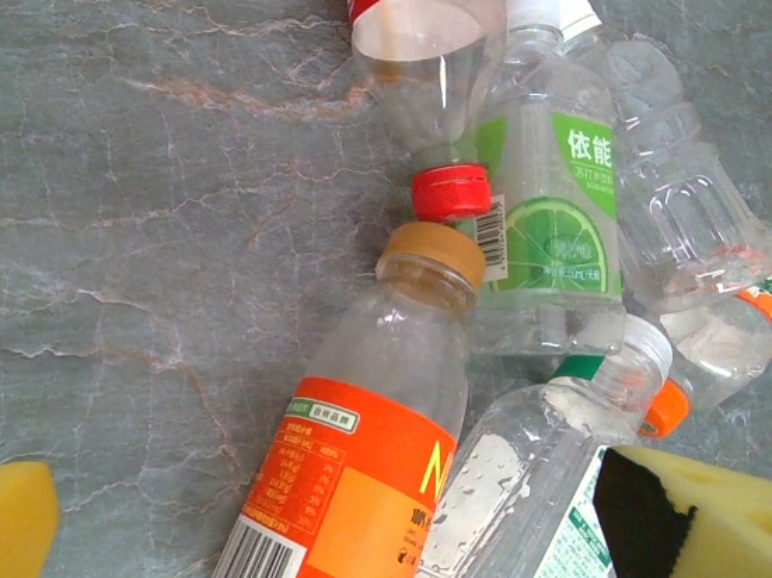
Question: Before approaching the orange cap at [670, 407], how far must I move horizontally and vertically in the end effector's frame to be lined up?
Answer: right by 6.5 inches and down by 3.9 inches

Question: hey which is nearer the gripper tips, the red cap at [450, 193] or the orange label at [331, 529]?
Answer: the orange label

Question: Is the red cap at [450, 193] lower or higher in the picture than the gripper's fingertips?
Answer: higher

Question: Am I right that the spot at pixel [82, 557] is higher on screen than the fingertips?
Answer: no

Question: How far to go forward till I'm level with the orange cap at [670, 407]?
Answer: 5.5 inches

